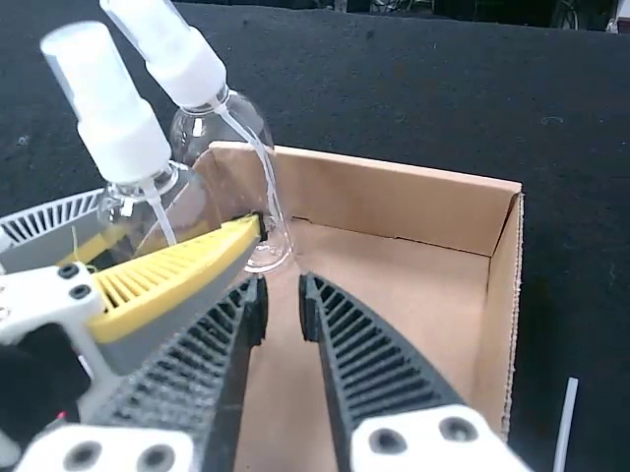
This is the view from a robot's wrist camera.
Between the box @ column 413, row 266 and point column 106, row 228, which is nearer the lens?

Point column 106, row 228.

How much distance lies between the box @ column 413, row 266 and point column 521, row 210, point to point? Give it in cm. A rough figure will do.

6 cm.

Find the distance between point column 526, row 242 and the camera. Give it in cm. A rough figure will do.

23 cm.

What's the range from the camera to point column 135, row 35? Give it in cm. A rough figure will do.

14 cm.

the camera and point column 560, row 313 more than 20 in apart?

Nope.

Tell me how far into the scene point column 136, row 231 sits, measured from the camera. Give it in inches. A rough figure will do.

6 in.

